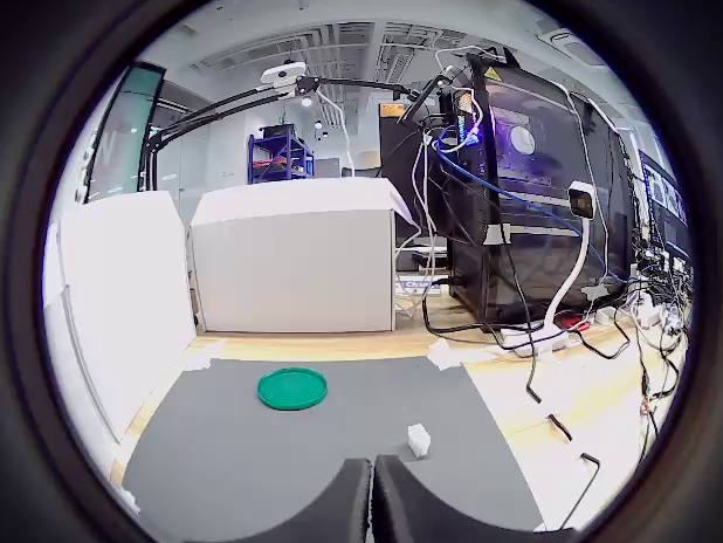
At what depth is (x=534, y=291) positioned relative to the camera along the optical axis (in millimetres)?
482

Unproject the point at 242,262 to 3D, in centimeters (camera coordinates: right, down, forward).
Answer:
(-18.8, -1.5, 49.6)

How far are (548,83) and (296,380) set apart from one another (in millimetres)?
658

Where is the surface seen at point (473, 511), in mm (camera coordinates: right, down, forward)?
(84, 181, 161)

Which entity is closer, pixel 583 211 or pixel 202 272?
pixel 583 211

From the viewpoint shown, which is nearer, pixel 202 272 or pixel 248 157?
pixel 202 272

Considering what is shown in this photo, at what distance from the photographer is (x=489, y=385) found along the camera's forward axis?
1.132 ft

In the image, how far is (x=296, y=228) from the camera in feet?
1.581

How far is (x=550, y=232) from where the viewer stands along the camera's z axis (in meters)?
0.455

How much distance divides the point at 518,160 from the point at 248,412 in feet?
1.654

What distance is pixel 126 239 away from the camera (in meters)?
0.305

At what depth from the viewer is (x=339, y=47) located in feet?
10.354

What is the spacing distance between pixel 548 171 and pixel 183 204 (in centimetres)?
416.1

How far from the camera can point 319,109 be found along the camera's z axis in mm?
4748

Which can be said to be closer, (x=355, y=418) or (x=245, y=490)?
(x=245, y=490)

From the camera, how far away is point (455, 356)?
0.427m

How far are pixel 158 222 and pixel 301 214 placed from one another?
237 mm
